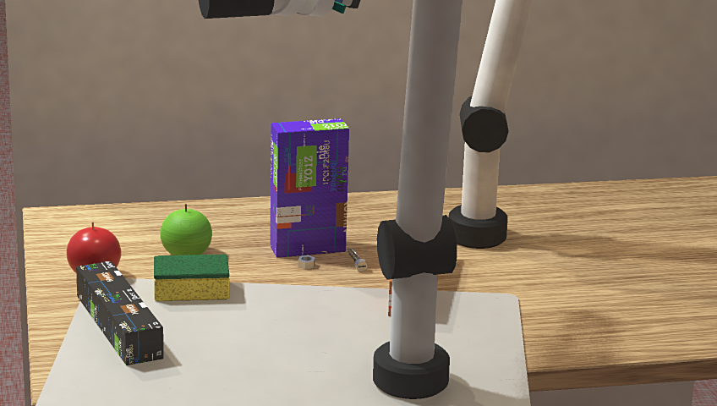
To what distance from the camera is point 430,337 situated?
72.81 inches

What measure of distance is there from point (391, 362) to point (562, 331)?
260mm

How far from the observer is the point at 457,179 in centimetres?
260.1

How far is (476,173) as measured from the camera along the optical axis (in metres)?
2.209

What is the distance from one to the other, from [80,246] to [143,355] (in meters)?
0.226

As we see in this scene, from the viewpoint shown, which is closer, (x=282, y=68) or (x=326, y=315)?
(x=326, y=315)

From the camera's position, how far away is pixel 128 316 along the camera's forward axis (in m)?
1.925

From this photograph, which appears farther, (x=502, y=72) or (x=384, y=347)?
(x=502, y=72)

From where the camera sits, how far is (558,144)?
8.567 feet

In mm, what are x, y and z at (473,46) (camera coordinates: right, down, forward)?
(167, -226, 2526)

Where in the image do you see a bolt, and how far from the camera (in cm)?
[358,261], 215.0 cm

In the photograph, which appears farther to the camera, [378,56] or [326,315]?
[378,56]

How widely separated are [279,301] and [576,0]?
0.742 metres

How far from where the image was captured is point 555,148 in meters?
2.613

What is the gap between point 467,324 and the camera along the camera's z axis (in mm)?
2023

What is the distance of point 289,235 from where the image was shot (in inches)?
85.88

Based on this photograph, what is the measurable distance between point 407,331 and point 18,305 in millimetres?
1957

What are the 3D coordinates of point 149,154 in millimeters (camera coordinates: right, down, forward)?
(-298, -69, 2493)

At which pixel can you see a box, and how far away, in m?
[309,187], 2.164 m
